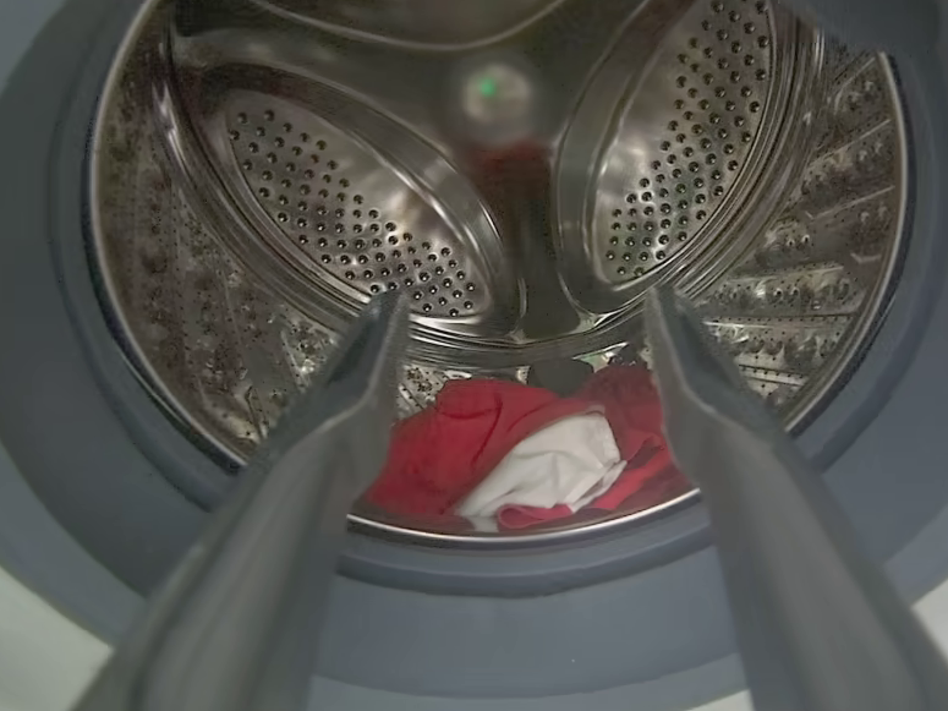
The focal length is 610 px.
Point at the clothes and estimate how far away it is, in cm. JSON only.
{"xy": [531, 453], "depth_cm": 35.0}
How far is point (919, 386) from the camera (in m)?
0.22
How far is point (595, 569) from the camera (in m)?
0.30
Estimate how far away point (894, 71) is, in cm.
19.8
